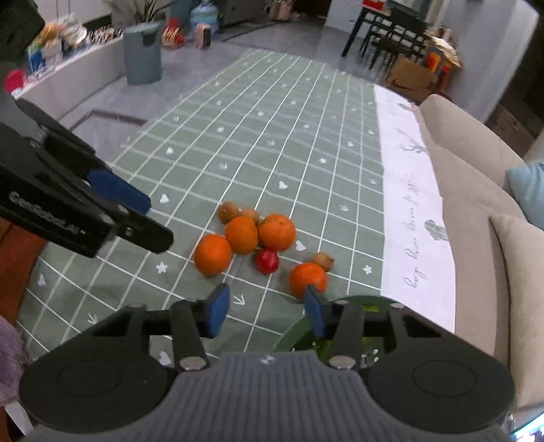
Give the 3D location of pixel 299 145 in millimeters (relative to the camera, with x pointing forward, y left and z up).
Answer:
(457, -56, 156)

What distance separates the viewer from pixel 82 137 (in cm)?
97.2

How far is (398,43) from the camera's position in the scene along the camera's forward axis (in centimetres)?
223.8

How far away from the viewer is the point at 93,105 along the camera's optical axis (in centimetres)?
114.2

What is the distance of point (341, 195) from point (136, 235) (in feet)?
1.109

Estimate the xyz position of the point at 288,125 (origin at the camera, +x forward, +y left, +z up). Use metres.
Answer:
(0.492, -0.040, 0.212)

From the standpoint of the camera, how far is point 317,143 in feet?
1.545

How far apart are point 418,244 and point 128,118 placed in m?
1.358

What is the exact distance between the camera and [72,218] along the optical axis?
7.6cm

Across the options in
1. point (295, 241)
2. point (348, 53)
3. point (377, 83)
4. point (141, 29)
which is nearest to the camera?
point (295, 241)

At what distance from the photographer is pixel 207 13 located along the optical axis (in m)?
1.739

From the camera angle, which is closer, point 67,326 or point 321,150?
point 67,326

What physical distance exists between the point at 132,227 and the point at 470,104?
103.16 inches

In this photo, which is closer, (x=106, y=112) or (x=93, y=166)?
(x=93, y=166)

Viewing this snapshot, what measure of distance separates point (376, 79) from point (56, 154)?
283.0 cm

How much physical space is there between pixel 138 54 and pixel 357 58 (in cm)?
259.0

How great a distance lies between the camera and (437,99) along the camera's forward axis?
719 mm

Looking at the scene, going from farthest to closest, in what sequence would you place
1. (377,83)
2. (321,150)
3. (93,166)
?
(377,83)
(321,150)
(93,166)

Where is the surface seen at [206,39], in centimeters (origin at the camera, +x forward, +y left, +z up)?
(176.0, 55.9, 169.1)

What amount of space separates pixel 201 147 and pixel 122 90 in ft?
4.607

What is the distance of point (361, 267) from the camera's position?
33.1cm

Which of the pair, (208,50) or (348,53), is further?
(348,53)

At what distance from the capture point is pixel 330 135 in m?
0.500
